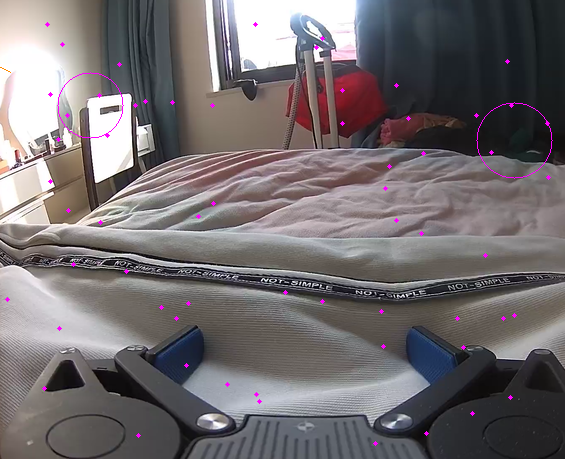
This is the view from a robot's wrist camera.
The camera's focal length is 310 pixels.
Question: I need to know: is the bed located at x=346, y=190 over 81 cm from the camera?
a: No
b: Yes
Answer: a: No

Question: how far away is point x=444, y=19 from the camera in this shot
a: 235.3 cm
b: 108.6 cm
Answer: b: 108.6 cm

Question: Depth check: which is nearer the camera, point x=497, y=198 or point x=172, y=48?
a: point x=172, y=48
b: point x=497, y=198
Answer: b: point x=497, y=198

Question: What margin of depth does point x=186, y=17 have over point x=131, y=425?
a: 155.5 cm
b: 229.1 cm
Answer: a: 155.5 cm

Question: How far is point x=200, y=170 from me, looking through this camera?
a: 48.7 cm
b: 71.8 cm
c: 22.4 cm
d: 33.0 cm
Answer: a: 48.7 cm

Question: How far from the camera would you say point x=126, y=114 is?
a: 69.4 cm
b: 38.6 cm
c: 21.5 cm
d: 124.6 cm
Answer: d: 124.6 cm

